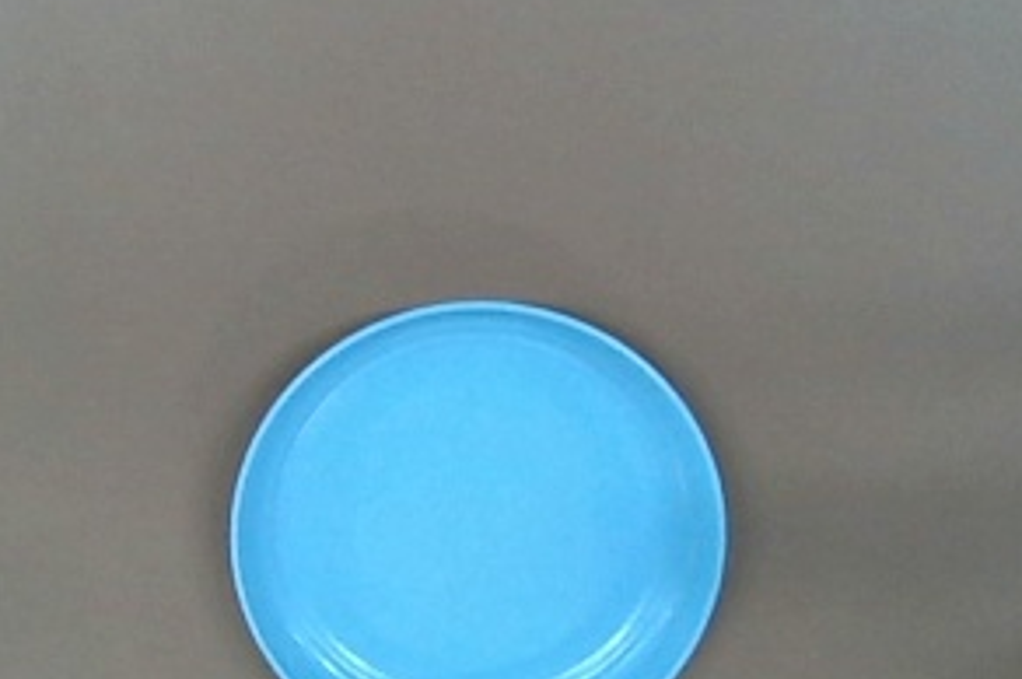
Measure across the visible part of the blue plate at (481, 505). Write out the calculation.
Actual size ≈ 19.9 cm
Edge pixels: (232, 535), (722, 535)
Apparent size = 722 − 232 = 490 px
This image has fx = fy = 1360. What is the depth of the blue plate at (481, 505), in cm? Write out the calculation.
Distance from the camera = focal length × actual size / apparent size = 1360 × 19.9 / 490 = 55.2 cm
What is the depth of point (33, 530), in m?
0.569
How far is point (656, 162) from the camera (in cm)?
53.5
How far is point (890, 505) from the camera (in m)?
0.562
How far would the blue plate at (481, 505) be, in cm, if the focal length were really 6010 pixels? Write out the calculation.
Distance from the camera = focal length × actual size / apparent size = 6010 × 19.9 / 490 = 244.1 cm
